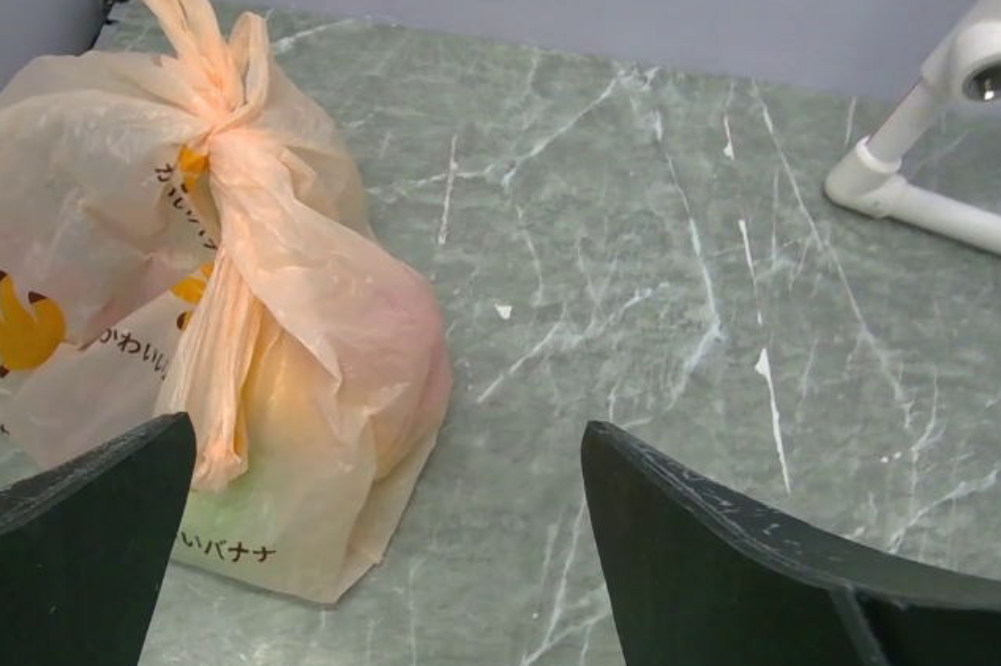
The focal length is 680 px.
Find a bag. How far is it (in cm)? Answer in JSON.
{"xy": [172, 286], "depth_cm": 35.2}
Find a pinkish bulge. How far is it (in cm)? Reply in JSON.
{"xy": [401, 325], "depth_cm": 30.5}
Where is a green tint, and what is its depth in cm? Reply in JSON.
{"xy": [236, 499], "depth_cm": 30.2}
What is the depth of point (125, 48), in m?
0.536
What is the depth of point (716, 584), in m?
0.085
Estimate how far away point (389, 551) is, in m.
0.374
